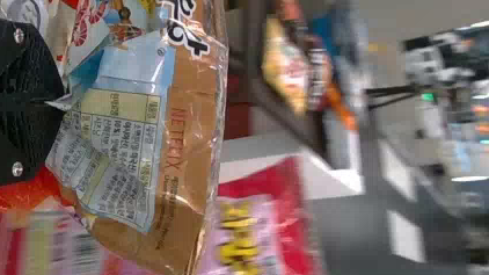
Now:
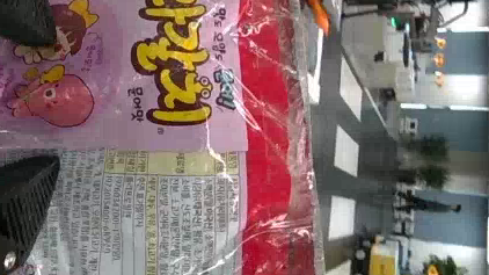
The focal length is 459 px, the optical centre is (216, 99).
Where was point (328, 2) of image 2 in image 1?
[349, 104]
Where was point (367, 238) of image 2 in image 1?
out of view
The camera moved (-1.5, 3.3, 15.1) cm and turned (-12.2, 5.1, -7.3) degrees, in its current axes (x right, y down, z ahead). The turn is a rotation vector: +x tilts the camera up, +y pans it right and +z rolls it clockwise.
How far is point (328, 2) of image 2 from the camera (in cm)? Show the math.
Match in image 1: (349, 104)
Lens distortion: small
With the camera's turn undone = (349, 104) rotated by (12.2, -5.1, 7.3) degrees = (312, 21)
Shift in y = 21 − 2 = 19 px
Pixels from centre = 21 − 99 = -78 px
Depth = (focal length × move down − pixels from centre × move ahead) ÷ shift = (459 × 3.3 − (-78) × 15.1) ÷ 19 = (1514.7 − (-1177.8)) ÷ 19 = 2692.5 ÷ 19 = 141.7 cm
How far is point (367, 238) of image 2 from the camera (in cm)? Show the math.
Match in image 1: out of view, so can't triangulate
Estimated depth ≈ 689.6 cm
